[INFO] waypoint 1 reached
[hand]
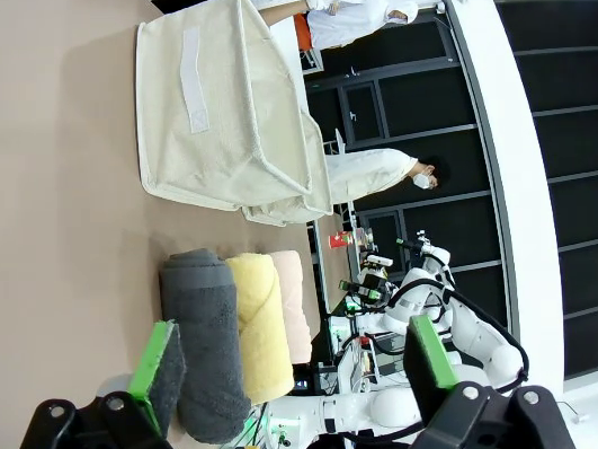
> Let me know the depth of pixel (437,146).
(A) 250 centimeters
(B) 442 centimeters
(B) 442 centimeters
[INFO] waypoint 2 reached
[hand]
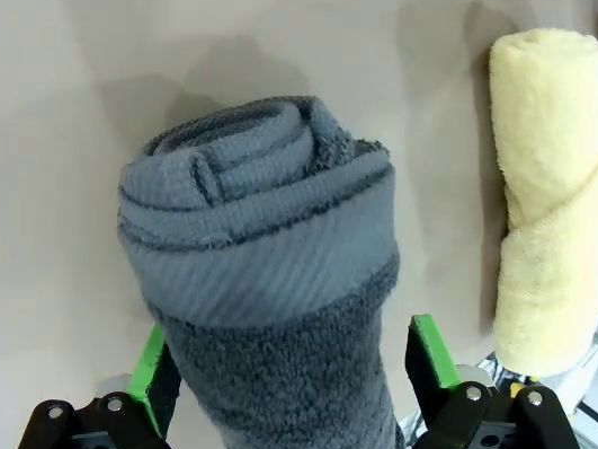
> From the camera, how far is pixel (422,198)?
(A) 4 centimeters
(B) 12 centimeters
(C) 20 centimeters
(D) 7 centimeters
(C) 20 centimeters
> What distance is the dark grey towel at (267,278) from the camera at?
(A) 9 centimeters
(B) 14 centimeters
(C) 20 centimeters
(A) 9 centimeters
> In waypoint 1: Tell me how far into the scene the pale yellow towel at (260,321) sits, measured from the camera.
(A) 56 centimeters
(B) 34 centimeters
(A) 56 centimeters
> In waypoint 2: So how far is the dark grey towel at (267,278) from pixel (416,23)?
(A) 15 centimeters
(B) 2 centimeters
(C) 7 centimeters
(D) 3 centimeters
(A) 15 centimeters
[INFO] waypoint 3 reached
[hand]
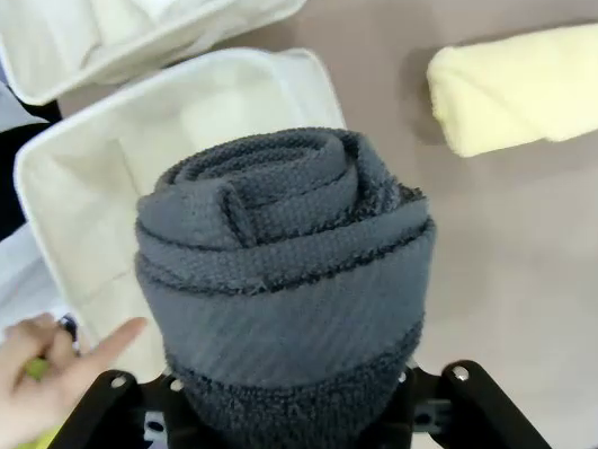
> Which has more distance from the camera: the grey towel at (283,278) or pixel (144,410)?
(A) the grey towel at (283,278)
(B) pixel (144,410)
(B) pixel (144,410)
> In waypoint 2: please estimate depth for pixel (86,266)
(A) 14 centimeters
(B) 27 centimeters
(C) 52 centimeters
(A) 14 centimeters
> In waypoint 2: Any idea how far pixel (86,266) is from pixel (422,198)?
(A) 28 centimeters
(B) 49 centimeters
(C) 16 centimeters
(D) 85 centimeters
(C) 16 centimeters
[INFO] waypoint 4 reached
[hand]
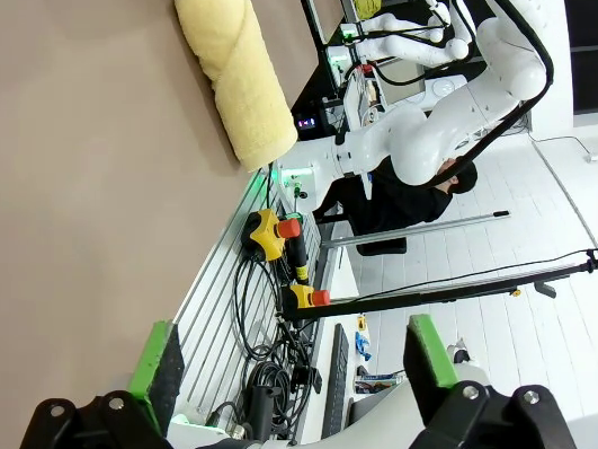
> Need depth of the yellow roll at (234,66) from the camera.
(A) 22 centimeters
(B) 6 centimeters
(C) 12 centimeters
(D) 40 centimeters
(D) 40 centimeters
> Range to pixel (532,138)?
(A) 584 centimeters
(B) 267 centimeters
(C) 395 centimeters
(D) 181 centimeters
(C) 395 centimeters
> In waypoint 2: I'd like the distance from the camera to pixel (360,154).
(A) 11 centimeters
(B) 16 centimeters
(A) 11 centimeters
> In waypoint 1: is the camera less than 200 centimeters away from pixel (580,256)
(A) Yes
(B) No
(B) No
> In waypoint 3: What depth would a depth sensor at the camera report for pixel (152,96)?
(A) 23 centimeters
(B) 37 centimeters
(A) 23 centimeters
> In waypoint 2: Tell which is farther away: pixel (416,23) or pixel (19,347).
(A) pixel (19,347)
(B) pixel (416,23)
(B) pixel (416,23)
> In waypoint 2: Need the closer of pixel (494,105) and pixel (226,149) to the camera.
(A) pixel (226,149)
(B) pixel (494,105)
(A) pixel (226,149)
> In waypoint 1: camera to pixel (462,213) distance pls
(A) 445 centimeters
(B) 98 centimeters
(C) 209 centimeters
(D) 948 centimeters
(A) 445 centimeters
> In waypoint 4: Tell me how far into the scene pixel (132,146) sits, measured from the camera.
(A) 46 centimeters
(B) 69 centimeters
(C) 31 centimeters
(C) 31 centimeters
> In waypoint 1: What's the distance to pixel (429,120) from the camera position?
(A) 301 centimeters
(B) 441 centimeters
(B) 441 centimeters
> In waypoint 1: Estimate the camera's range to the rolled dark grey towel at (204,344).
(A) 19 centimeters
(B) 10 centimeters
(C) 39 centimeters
(C) 39 centimeters
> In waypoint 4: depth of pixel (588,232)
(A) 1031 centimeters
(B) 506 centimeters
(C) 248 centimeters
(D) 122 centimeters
(C) 248 centimeters
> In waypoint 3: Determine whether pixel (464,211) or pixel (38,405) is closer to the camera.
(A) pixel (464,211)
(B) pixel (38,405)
(B) pixel (38,405)
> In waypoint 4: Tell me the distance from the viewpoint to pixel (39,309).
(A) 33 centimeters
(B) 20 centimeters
(B) 20 centimeters
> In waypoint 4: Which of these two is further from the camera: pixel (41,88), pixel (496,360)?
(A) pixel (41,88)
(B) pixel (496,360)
(B) pixel (496,360)
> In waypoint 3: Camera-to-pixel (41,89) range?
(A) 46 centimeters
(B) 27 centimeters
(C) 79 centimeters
(B) 27 centimeters
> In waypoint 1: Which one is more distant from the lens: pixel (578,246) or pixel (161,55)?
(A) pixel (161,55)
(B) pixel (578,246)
(B) pixel (578,246)
